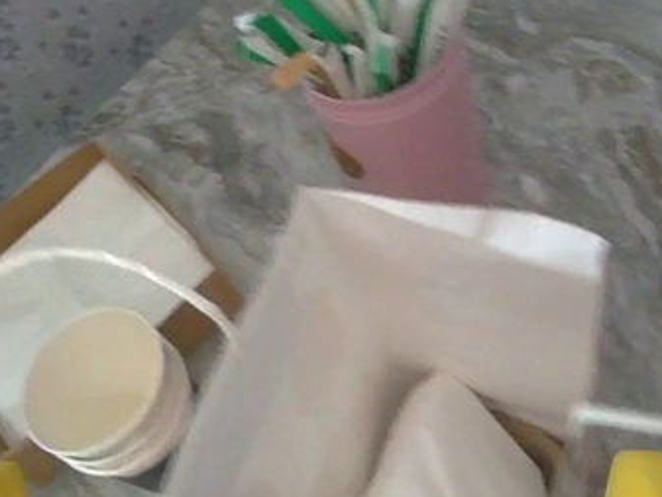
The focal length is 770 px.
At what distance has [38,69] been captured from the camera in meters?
0.778

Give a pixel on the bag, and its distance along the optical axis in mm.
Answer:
[405,321], 361 mm

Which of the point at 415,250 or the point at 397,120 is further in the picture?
the point at 397,120

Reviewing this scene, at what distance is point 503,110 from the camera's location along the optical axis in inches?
24.73

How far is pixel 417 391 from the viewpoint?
0.400m

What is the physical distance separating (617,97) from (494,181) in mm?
121

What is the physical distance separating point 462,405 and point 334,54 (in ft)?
0.646

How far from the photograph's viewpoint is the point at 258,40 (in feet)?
1.417

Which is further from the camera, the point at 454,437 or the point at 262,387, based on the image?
the point at 454,437

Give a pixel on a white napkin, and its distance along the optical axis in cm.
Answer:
[450, 492], 33.3 cm

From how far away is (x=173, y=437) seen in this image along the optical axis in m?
0.441

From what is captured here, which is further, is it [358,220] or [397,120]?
[397,120]

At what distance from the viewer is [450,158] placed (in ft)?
1.720

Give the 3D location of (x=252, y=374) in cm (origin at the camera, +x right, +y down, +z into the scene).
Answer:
(-2.9, 4.6, 28.4)

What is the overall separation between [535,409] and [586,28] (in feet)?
1.250

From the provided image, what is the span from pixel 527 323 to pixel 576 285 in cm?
5.1

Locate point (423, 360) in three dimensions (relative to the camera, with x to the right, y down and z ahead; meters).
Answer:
(0.048, 0.057, 0.403)

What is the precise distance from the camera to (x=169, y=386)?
1.402 ft

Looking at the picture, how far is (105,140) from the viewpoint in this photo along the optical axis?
75.1cm
